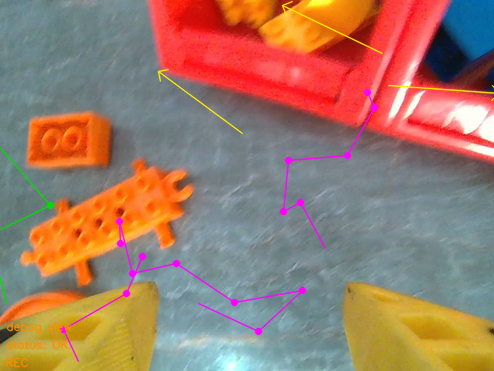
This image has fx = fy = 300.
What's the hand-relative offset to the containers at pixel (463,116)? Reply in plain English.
The arm brings its fingertips to the containers at pixel (463,116) by translating the gripper 9.3cm right, 4.2cm up and 6.1cm forward.

